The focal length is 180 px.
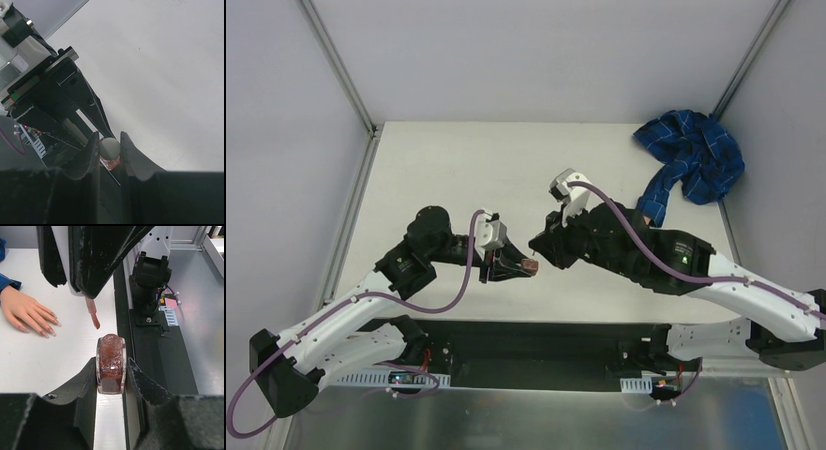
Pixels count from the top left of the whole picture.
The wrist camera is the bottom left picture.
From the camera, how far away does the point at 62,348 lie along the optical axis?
0.44 m

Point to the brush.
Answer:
[94,318]

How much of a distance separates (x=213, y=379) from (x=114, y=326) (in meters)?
0.27

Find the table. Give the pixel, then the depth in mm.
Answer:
(33, 366), 415 mm

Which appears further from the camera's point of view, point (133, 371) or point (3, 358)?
point (3, 358)

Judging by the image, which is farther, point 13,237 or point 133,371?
point 13,237

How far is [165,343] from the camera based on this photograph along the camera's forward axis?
45.3 centimetres

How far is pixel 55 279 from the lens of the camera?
8.7cm

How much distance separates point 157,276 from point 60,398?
1.293 feet

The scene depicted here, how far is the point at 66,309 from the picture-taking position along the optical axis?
0.51 meters

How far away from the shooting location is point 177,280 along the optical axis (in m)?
0.59

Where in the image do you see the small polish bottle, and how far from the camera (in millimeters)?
[111,370], 123 millimeters

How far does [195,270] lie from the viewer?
61.7 centimetres

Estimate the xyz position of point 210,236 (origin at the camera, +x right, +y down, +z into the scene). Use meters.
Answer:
(0.375, -0.387, 0.692)

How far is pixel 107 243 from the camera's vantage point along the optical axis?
0.07 meters

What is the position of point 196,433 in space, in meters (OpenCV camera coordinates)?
(0.015, 0.017, 0.031)

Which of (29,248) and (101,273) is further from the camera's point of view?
(29,248)

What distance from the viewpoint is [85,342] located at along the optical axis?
0.46 m

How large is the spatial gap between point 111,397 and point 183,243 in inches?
25.29

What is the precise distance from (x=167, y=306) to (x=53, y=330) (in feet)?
1.05
